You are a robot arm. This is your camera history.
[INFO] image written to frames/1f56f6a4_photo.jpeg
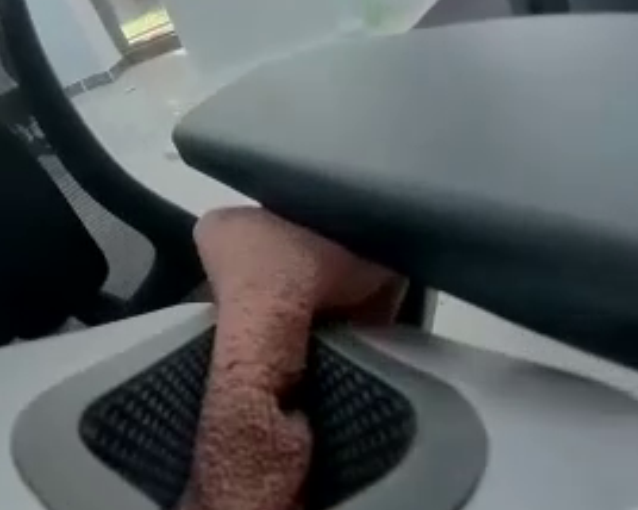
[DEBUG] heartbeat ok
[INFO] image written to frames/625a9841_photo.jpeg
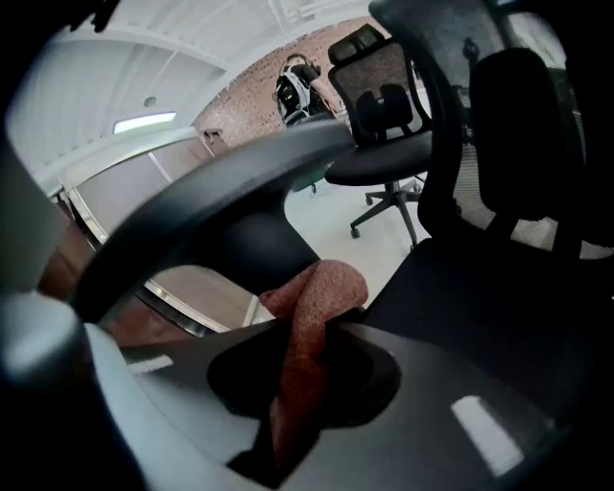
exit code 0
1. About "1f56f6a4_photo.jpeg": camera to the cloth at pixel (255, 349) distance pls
0.09m
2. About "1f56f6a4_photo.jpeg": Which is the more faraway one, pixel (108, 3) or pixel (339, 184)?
pixel (108, 3)
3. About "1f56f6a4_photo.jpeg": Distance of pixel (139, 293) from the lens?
0.36m
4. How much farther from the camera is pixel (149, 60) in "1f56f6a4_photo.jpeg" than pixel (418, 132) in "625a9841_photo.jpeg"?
1.94m
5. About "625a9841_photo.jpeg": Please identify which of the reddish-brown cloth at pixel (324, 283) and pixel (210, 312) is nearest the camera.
the reddish-brown cloth at pixel (324, 283)
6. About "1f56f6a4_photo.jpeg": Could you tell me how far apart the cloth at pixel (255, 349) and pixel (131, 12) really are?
3.22m
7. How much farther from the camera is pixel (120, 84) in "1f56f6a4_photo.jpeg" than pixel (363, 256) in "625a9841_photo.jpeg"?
1.49m
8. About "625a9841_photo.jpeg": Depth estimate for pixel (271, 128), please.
2.16m
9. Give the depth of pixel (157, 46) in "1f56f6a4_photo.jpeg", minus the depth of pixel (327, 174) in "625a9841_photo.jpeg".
1.77m
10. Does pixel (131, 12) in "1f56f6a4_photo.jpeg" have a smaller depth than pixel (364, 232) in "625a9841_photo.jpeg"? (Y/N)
N
